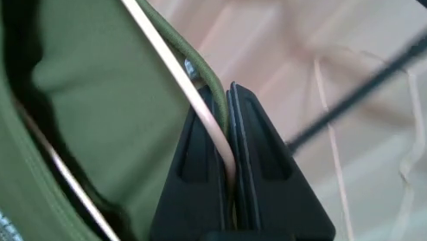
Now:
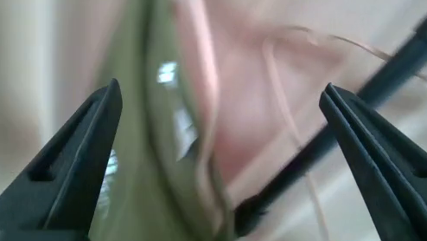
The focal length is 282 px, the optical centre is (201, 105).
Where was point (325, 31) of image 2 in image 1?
[358, 51]
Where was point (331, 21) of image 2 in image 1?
[364, 45]
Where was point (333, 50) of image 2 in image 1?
[360, 67]
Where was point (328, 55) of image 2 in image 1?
[356, 70]
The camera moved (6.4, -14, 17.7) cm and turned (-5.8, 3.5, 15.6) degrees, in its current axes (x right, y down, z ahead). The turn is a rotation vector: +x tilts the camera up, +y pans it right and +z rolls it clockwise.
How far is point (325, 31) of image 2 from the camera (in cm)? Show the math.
Match in image 1: (358, 51)
Lens distortion: small
Without the rotation = (358, 51) rotated by (5.8, -3.5, -15.6) degrees = (317, -15)
Disparity in y = -15 - 31 = -46 px
Pixels from centre = -15 - 105 = -120 px
Depth = (focal length · move down - pixels from centre · move ahead) / disparity = (282 · (-14) - (-120) · 17.7) / (-46) = (-3948 - (-2124)) / (-46) = -1824 / (-46) = 39.7 cm
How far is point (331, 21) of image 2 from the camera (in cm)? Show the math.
Match in image 1: (364, 45)
Lens distortion: small
Without the rotation = (364, 45) rotated by (5.8, -3.5, -15.6) degrees = (321, -23)
Disparity in y = -23 - 21 = -44 px
Pixels from centre = -23 - 105 = -128 px
Depth = (focal length · move down - pixels from centre · move ahead) / disparity = (282 · (-14) - (-128) · 17.7) / (-44) = (-3948 - (-2265.6)) / (-44) = -1682.4 / (-44) = 38.2 cm
